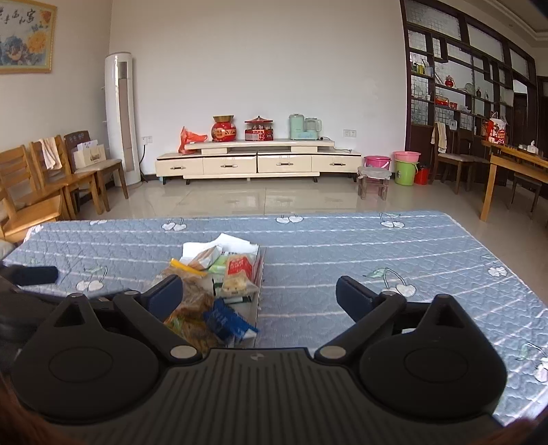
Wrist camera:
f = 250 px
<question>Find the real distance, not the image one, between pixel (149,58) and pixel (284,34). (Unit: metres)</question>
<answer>1.48 meters</answer>
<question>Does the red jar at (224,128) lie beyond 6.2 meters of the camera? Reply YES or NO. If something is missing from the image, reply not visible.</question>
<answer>NO</answer>
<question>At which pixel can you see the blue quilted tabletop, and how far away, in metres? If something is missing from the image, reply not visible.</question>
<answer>(342,246), 0.48 meters</answer>
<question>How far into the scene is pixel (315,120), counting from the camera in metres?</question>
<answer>2.47 meters</answer>
